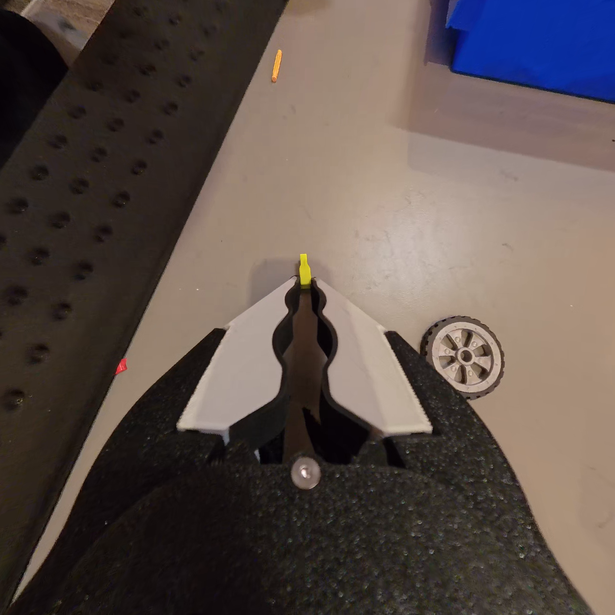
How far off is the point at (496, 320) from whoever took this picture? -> 15.5 cm
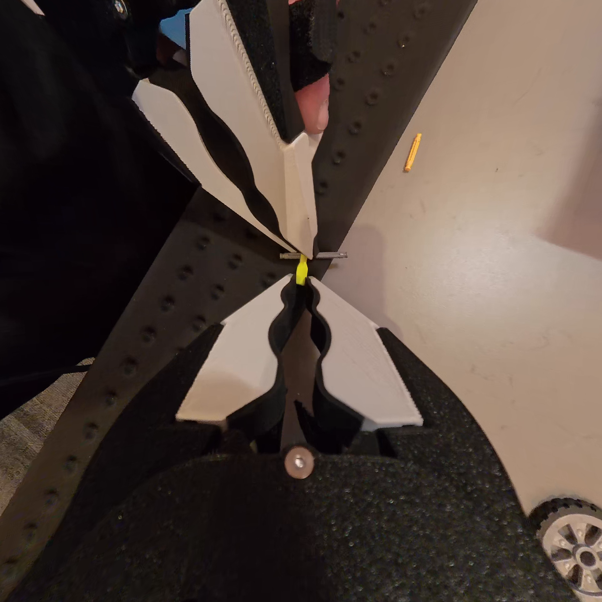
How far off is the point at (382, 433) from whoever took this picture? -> 6.1 cm
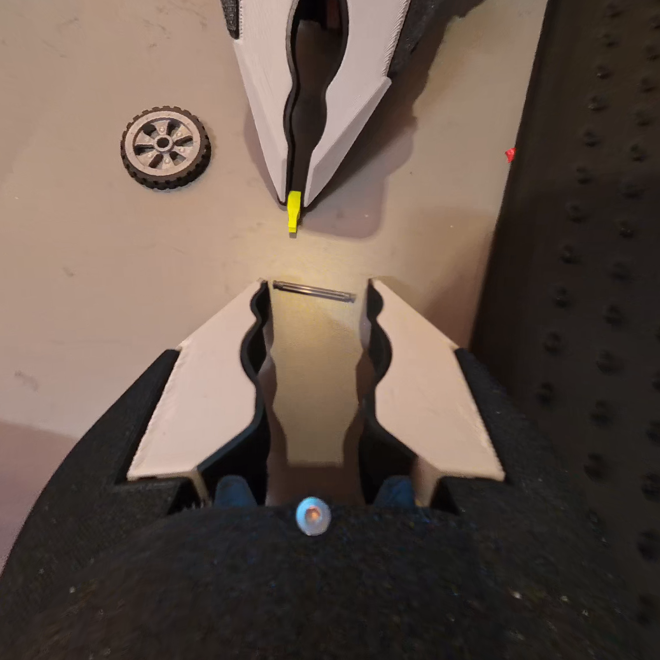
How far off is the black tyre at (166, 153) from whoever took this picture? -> 15.6 cm
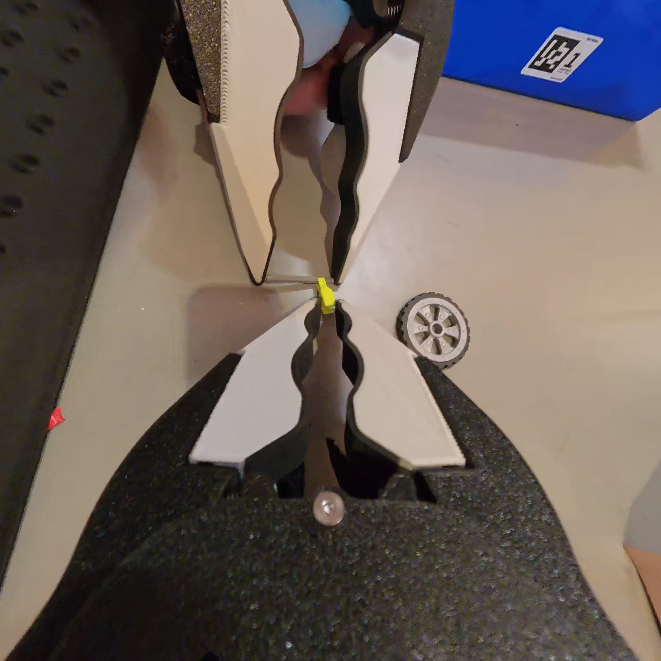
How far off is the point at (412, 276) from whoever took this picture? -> 17.4 cm
